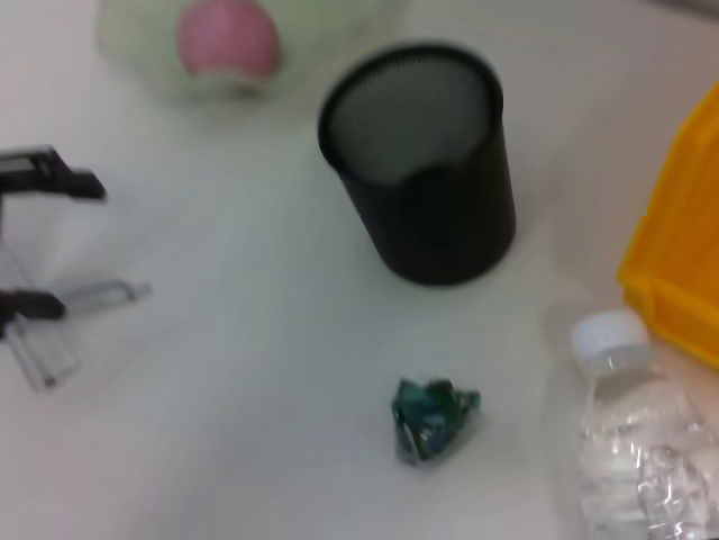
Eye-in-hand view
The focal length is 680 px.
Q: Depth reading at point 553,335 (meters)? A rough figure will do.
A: 0.34
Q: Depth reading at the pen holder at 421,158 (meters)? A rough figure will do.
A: 0.38
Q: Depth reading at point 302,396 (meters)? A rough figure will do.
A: 0.36
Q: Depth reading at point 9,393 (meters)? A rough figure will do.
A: 0.41
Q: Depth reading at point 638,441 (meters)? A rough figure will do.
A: 0.29
